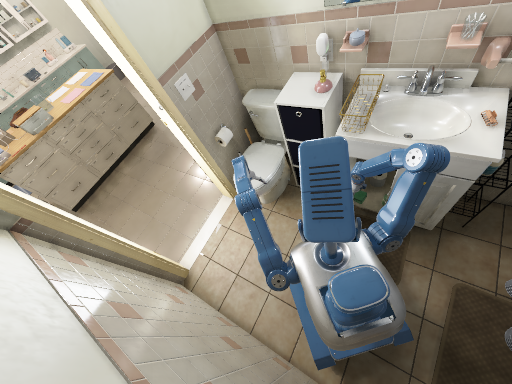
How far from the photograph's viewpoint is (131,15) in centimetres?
103.7

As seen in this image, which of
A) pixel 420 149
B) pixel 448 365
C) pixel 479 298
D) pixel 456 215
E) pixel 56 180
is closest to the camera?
pixel 420 149

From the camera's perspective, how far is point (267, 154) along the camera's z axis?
1.761m

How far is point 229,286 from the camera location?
1735mm

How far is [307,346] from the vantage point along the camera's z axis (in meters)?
1.391

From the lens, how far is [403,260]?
1470 mm

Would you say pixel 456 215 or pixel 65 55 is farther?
pixel 65 55

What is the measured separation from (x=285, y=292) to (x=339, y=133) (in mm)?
1142

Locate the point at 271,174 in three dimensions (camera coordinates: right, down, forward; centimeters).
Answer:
(11.5, -13.0, 165.0)

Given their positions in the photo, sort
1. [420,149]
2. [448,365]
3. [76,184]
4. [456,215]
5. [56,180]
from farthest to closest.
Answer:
1. [76,184]
2. [56,180]
3. [456,215]
4. [448,365]
5. [420,149]

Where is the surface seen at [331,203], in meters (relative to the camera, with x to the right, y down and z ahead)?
(0.195, 0.030, 0.572)

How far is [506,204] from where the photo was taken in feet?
4.811

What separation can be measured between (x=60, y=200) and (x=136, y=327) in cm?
268.5

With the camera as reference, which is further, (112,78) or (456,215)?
(112,78)

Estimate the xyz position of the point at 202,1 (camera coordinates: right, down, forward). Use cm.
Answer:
(-31.8, -113.2, 131.6)

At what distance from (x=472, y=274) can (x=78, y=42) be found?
21.180 feet

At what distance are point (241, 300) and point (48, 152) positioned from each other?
254.6cm

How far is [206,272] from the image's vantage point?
185.4cm

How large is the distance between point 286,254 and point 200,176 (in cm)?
131.5

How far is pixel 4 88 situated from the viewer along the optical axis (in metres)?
3.630

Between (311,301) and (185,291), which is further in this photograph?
(185,291)

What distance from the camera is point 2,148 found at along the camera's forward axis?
92.84 inches

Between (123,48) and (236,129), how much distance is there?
3.225 ft
